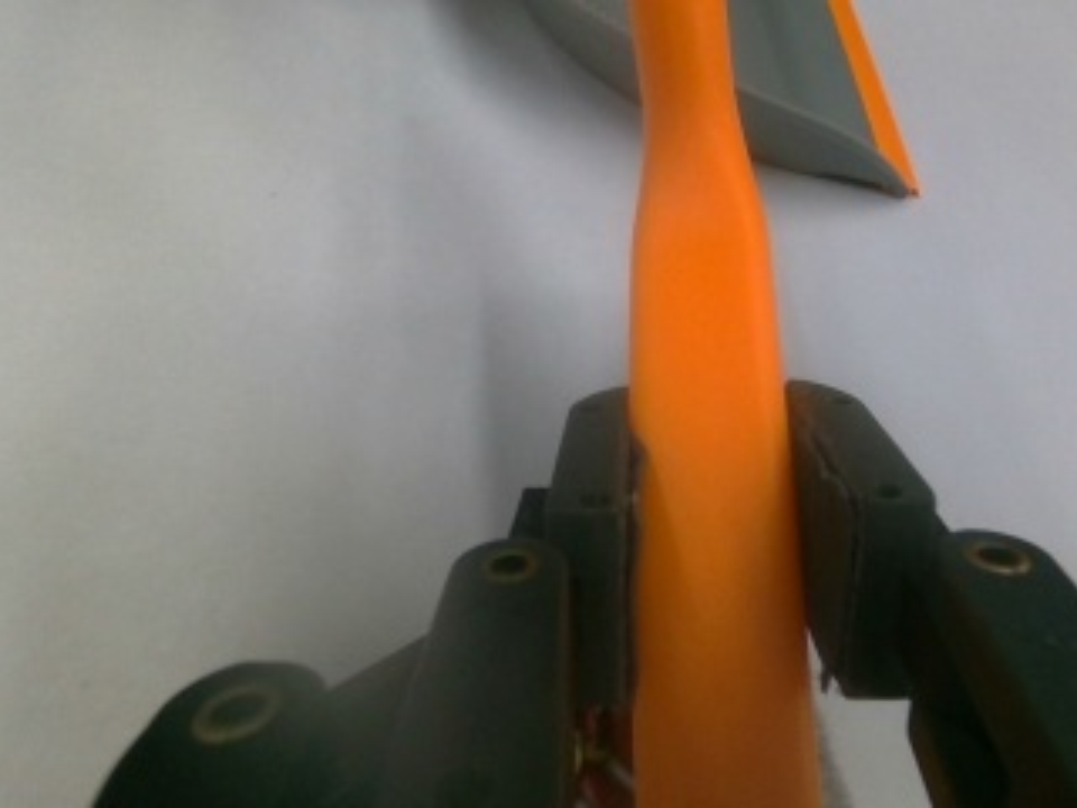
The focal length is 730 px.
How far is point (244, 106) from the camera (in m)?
0.186
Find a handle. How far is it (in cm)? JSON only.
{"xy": [711, 422], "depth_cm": 8.9}
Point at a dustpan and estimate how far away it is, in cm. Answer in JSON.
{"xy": [775, 75], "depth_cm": 24.7}
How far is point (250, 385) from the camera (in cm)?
15.0
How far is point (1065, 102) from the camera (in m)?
0.294
